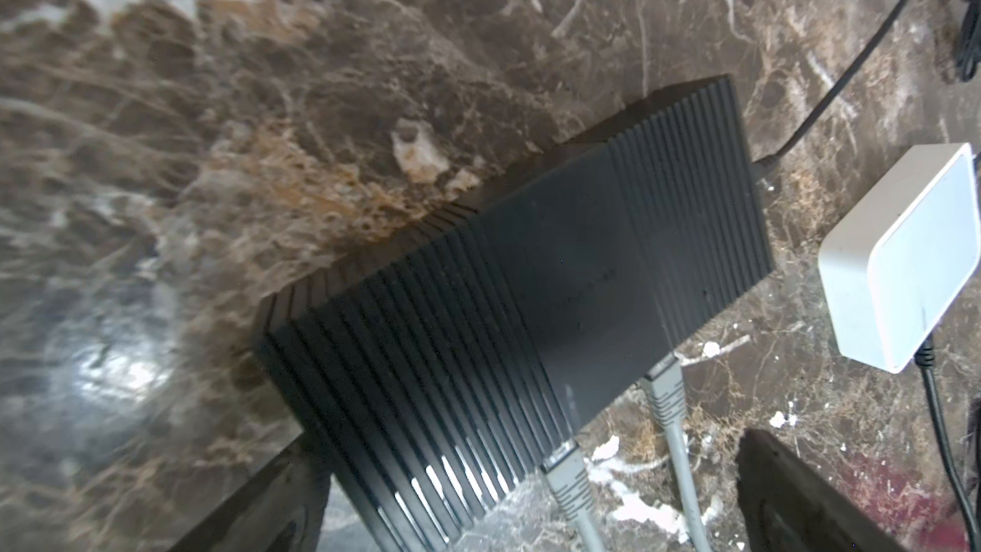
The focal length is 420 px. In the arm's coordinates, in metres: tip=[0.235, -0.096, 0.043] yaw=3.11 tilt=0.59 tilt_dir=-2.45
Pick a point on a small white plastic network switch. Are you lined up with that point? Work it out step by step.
Small white plastic network switch: at (897, 258)
Where the gripper would land: (511, 440)
Error right in the picture ≈ 0.197 m
Error up in the picture ≈ 0.026 m
Picture right, in the arm's axes = (cos(yaw), sin(yaw)) = (cos(3.11), sin(3.11)) = (-1.000, 0.032)
Picture up, in the arm's axes = (-sin(yaw), cos(yaw)) = (-0.032, -1.000)
Move = error right * picture right + error up * picture up = 0.197 * (-1.000, 0.032) + 0.026 * (-0.032, -1.000) = (-0.198, -0.020) m
New position = tip + move = (0.235, -0.096) + (-0.198, -0.020) = (0.037, -0.116) m
Distance to move = sqrt((-0.198)^2 + (-0.020)^2) = 0.199 m
Lined up (within 0.02 m)? 0.199 >= 0.02, so no
